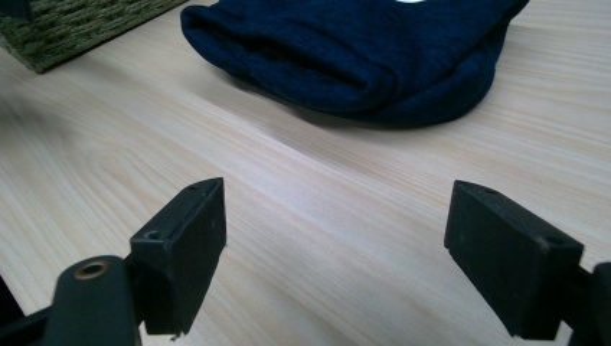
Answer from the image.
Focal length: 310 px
the depth at pixel x=72, y=77?
a. 27.9 cm
b. 15.4 cm
c. 8.5 cm
a. 27.9 cm
Which of these is closer to the viewer: pixel x=33, y=229 or pixel x=346, y=303?
a. pixel x=33, y=229
b. pixel x=346, y=303
b. pixel x=346, y=303
I'm wondering how far pixel x=33, y=229 is from pixel x=346, y=303.
a. 80.4 cm
b. 17.1 cm
c. 37.1 cm
d. 7.9 cm
b. 17.1 cm
